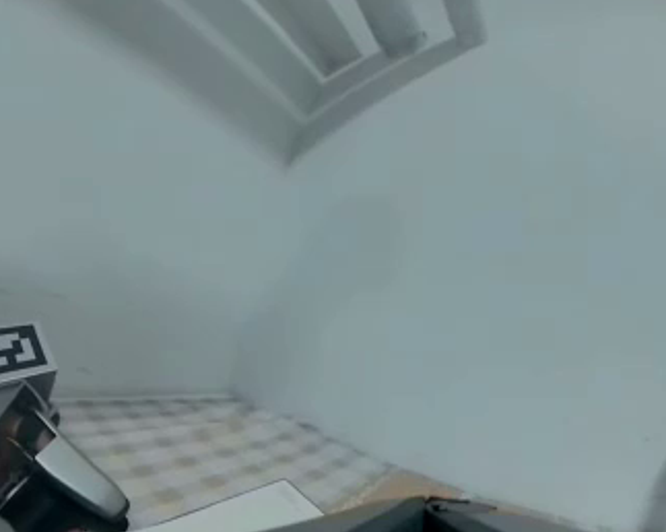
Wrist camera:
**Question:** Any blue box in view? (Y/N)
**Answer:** N

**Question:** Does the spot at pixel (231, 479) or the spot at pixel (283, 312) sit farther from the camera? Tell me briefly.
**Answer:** The spot at pixel (283, 312), it's more distant.

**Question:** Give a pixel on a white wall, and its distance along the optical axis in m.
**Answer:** (629, 215), 0.430 m

